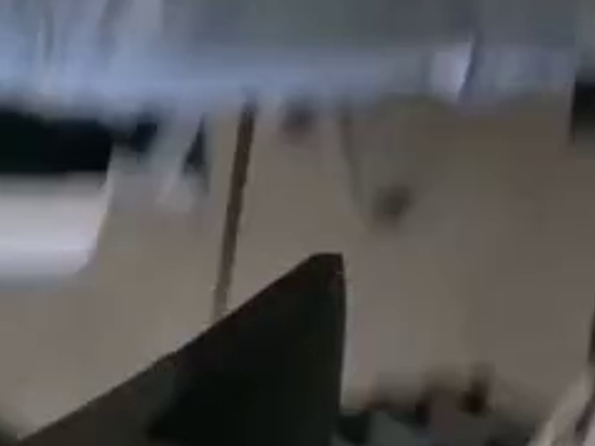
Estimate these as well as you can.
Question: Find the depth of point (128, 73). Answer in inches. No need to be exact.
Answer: around 23 in

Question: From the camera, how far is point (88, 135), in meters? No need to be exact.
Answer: around 1.07 m

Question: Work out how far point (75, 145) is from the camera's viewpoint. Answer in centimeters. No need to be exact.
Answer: around 106 cm

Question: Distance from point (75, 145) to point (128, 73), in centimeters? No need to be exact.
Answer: around 50 cm

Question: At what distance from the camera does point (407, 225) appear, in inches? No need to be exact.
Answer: around 58 in

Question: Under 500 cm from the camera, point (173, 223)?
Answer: yes

